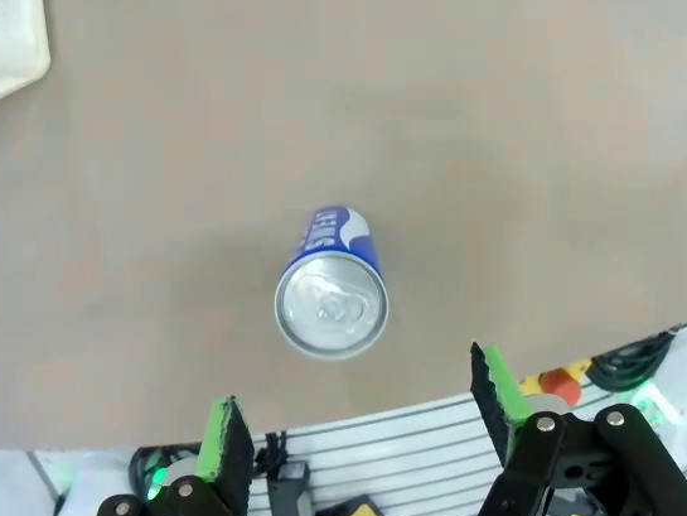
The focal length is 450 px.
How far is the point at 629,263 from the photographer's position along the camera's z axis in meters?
0.336

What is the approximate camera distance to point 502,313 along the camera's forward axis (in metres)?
0.347

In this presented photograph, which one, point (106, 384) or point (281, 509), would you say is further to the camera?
point (281, 509)

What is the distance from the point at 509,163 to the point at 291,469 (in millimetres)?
442

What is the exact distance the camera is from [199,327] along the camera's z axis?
35.0 centimetres

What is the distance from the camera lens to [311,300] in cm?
20.0

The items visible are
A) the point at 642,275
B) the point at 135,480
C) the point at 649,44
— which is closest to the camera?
the point at 649,44

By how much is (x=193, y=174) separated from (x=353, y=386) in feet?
0.688

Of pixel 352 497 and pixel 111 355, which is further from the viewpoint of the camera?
pixel 352 497

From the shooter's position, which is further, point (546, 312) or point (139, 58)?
point (546, 312)

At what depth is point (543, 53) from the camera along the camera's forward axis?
0.969 ft

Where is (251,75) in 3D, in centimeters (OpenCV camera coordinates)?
(-6.5, -13.0, 30.1)

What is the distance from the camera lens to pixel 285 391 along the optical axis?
0.364 meters

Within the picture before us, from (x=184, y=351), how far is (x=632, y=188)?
1.291ft

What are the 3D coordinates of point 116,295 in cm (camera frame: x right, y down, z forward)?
(-18.7, 3.1, 34.4)

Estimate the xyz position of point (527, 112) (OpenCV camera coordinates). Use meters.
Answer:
(0.136, -0.107, 0.308)

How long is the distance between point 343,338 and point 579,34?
29.1 centimetres

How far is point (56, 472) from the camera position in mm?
528

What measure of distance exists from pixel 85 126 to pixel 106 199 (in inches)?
2.43

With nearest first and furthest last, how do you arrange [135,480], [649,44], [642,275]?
[649,44], [642,275], [135,480]

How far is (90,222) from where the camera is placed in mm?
328

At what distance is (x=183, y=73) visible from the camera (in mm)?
300

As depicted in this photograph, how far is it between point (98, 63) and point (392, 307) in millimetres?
298
